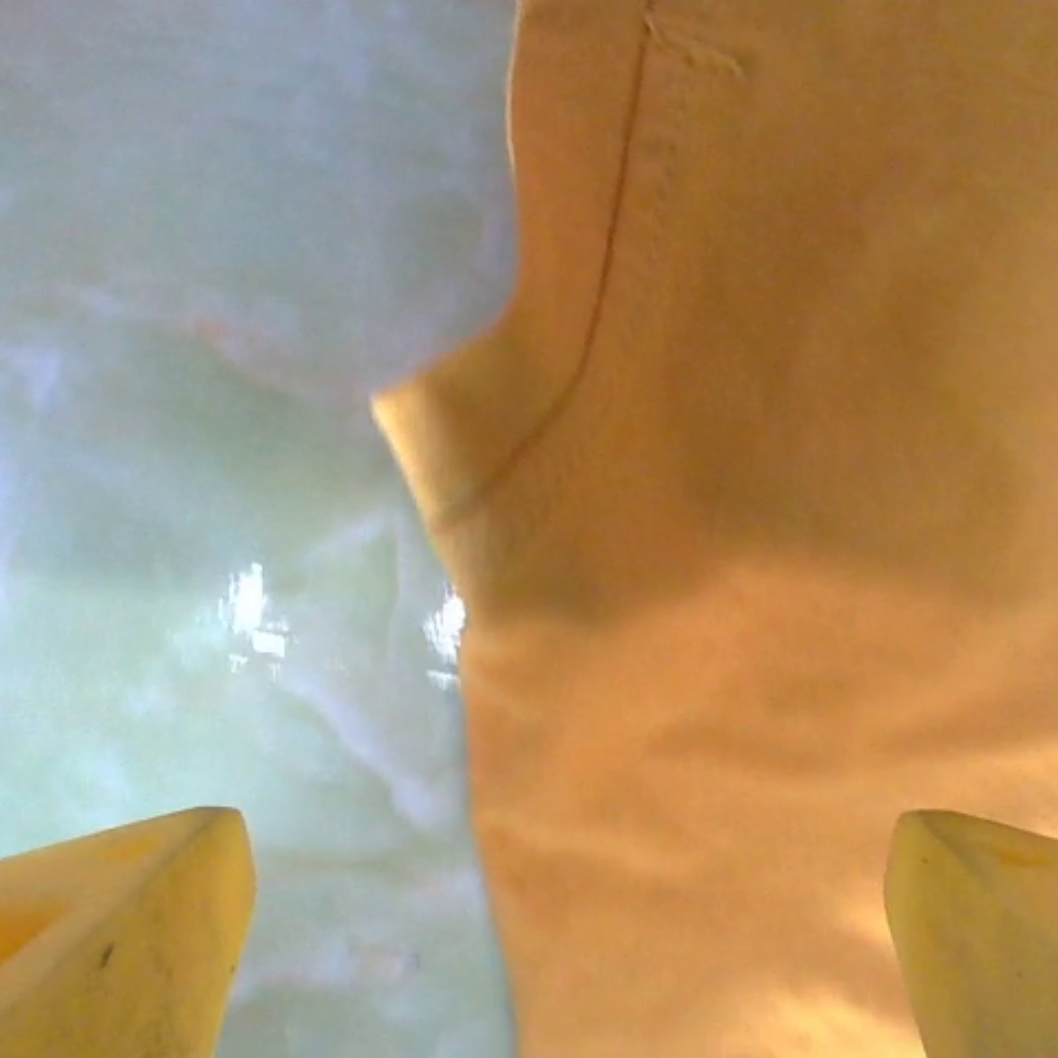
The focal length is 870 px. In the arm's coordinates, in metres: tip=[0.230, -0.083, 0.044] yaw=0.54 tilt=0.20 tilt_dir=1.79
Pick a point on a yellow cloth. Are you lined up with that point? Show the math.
Yellow cloth: pixel (838, 474)
Where the gripper would land: (554, 656)
Gap right in the image ≈ 0.040 m
Gap up in the image ≈ 0.027 m
Image right, in the arm's axes = (cos(yaw), sin(yaw)) = (cos(0.54), sin(0.54)) = (0.858, 0.514)
Image up, in the arm's axes = (-sin(yaw), cos(yaw)) = (-0.514, 0.858)
Move = gap right × image right + gap up × image up = 0.040 × (0.858, 0.514) + 0.027 × (-0.514, 0.858) = (0.020, 0.044) m
Target = tip + move = (0.230, -0.083) + (0.020, 0.044) = (0.250, -0.039) m
Length of the move = √(0.020² + 0.044²) = 0.048 m
Lined up (within 0.02 m)? 0.048 ≥ 0.02, so no
